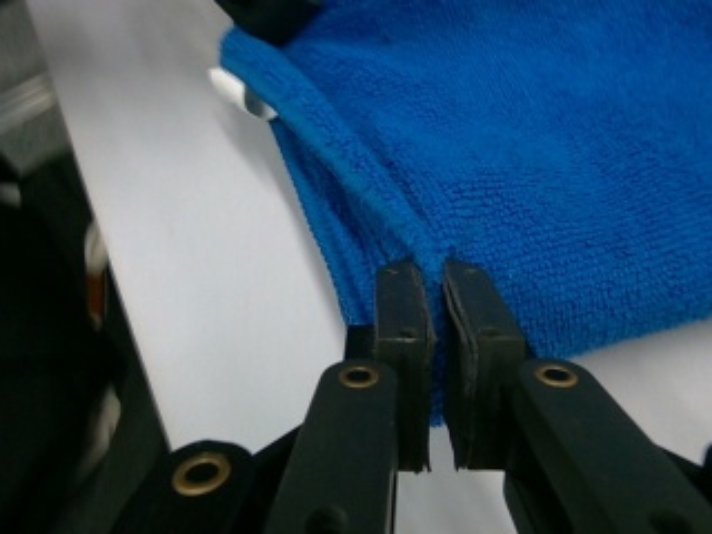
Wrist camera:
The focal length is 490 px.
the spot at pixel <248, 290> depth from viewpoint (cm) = 15
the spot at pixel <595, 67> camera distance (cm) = 14
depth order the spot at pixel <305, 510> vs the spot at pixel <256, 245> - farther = spot at pixel <256, 245>
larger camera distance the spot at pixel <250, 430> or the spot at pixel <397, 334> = spot at pixel <250, 430>
